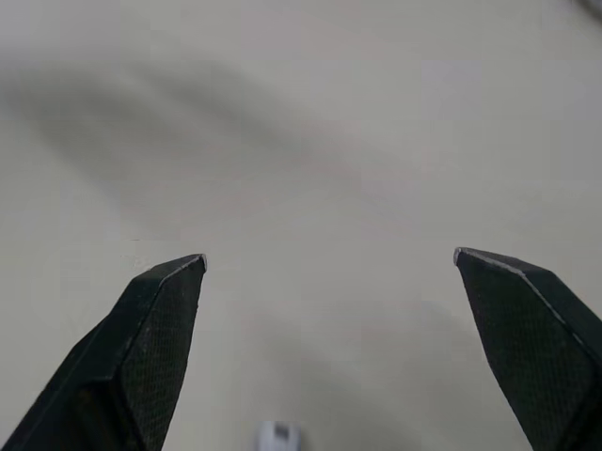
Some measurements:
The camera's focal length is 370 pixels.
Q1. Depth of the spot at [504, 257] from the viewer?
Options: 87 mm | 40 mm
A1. 87 mm

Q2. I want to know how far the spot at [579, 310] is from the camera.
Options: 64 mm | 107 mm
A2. 64 mm

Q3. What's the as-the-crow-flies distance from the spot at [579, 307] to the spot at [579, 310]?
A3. 1 mm

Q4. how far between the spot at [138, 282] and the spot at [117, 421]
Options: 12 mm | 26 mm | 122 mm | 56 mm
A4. 26 mm

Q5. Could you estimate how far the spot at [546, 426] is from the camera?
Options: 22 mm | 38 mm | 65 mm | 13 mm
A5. 65 mm

